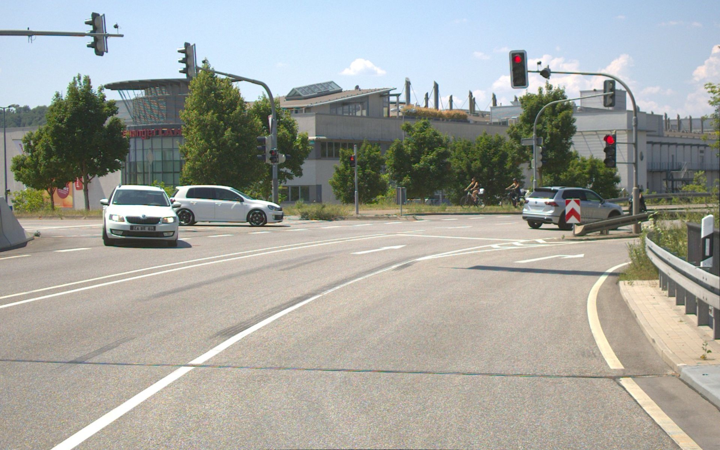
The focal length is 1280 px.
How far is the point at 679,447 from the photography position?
808 cm

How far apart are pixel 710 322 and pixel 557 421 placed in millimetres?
5609

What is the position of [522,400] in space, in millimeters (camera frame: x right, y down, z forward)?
(1268, 1380, 9893)

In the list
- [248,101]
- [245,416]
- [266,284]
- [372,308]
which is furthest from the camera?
[248,101]

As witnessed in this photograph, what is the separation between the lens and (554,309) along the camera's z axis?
17.5 metres

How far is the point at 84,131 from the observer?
246ft

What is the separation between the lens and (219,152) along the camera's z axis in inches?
2793

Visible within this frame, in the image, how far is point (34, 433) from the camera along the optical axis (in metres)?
8.25

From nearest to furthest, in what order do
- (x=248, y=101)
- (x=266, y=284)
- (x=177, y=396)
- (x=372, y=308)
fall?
(x=177, y=396), (x=372, y=308), (x=266, y=284), (x=248, y=101)

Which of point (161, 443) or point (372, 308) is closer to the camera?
point (161, 443)

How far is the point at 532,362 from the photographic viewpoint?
39.7 ft

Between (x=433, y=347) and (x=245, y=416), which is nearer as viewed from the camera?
(x=245, y=416)

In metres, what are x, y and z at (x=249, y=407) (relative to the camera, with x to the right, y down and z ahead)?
(-0.78, 1.35, 9.36)

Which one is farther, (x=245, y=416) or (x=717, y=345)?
(x=717, y=345)

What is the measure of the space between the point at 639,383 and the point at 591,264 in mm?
18443

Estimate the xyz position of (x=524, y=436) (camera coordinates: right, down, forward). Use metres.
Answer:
(1.09, 1.40, 8.42)

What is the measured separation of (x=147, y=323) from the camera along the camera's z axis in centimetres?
1503

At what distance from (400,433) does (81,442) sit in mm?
2056

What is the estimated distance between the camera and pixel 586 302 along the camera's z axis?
61.7ft

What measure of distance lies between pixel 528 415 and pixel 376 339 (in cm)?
462

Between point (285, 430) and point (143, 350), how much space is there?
4320mm

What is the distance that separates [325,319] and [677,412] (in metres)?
7.00

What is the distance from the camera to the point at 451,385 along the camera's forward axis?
35.0ft
